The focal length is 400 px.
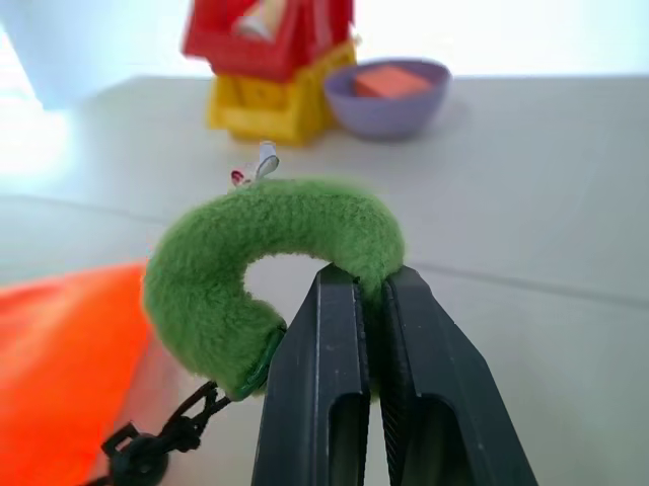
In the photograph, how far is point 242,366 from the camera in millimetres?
83

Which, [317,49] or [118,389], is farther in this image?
[317,49]

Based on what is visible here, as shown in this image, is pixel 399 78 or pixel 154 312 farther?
pixel 399 78

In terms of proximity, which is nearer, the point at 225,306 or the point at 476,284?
the point at 225,306

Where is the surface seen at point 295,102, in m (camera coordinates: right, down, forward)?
(-0.025, -0.148, 0.425)

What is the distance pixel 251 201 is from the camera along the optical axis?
8.7 cm

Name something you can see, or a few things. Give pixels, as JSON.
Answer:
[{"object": "white tube", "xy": [268, 152]}]

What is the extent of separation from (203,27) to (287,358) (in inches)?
18.16

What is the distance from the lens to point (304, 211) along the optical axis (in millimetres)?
87

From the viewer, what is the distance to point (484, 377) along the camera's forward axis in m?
0.062

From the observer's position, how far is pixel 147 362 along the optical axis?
0.220 metres

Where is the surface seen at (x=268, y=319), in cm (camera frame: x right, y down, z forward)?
(-1.1, 1.7, 8.7)

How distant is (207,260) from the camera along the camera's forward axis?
8.4 centimetres

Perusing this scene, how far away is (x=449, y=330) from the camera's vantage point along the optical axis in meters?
0.068

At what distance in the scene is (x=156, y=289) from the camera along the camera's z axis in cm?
8.3

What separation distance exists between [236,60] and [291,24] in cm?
6.6

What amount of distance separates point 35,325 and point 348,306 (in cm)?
23.1

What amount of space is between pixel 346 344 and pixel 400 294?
0.017 metres
